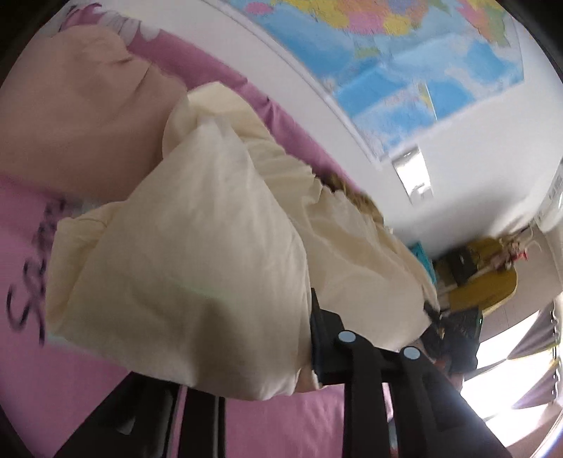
<question>So which is further, point (438, 240) or point (428, 95)?</question>
<answer>point (438, 240)</answer>
<question>Let me know the depth of point (296, 59).</question>
<answer>approximately 255 mm</answer>
<question>How far is point (293, 129) located from point (327, 68)?</question>
<answer>approximately 135 mm</answer>
<question>In this image, which is closer: point (451, 294) or point (431, 84)?</question>
<answer>point (431, 84)</answer>
<question>What's the depth of point (327, 68) in this frame?</question>
<answer>approximately 272 mm</answer>
<question>does point (293, 129) sit further than 200 mm away from the lens</question>
<answer>yes</answer>
